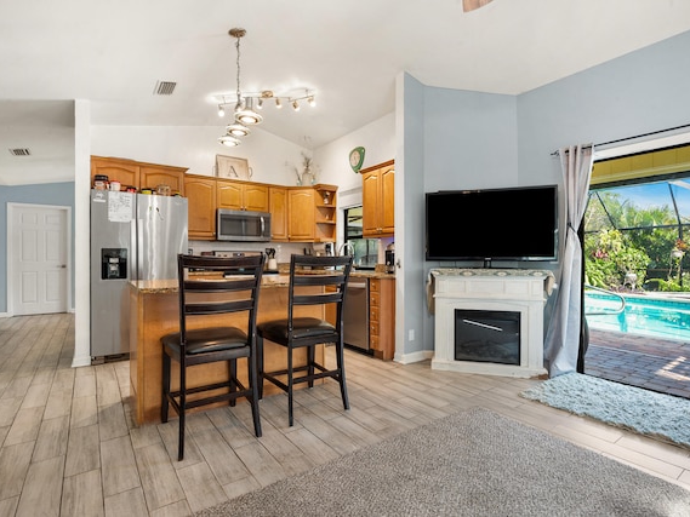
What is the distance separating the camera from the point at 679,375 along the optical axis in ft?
11.0

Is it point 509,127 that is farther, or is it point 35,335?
point 35,335

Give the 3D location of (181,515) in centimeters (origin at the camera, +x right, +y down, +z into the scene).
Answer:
(-71, 111, 164)

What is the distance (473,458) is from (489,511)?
17.0 inches

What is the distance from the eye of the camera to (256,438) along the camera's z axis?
7.64ft

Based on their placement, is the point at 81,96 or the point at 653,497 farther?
the point at 81,96

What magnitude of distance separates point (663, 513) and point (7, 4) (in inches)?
181

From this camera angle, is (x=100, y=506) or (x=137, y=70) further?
(x=137, y=70)

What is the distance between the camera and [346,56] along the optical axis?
3859mm

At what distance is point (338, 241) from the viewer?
6128mm

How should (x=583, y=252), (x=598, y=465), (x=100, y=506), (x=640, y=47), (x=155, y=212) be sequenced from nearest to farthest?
(x=100, y=506), (x=598, y=465), (x=640, y=47), (x=583, y=252), (x=155, y=212)

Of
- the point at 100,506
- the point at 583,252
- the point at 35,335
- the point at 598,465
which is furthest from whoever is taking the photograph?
the point at 35,335

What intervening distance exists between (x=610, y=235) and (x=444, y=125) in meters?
2.01

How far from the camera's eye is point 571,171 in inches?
140

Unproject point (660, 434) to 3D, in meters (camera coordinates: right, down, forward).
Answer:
(1.96, 1.09, 2.37)

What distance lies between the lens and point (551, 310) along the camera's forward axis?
3896mm

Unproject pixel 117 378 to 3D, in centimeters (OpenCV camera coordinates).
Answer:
(-214, 113, 355)

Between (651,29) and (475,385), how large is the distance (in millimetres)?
3174

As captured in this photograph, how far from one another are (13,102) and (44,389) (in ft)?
9.14

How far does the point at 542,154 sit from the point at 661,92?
3.36 feet

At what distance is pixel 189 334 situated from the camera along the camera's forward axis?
232cm

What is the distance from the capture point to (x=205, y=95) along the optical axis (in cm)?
458

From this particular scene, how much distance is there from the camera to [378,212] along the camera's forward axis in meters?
4.80
